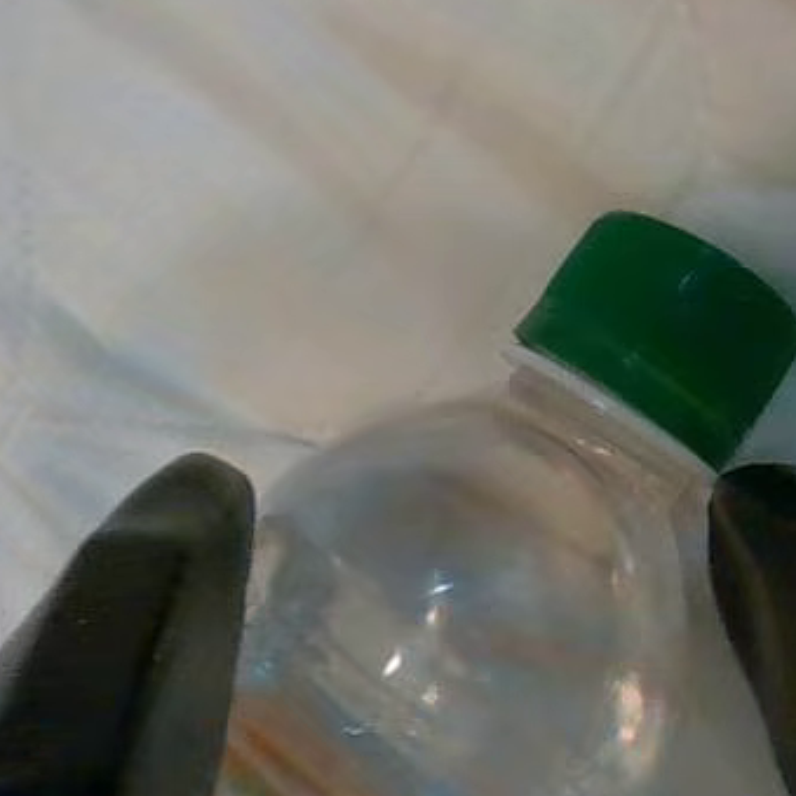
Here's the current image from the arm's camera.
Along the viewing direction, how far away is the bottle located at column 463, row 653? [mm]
Around 103mm

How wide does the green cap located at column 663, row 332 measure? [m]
Around 0.018m

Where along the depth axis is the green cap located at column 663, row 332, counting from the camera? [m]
Around 0.093m

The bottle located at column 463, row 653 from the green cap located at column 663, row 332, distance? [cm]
Around 4.0cm

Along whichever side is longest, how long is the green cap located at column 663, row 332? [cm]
Around 2.6cm

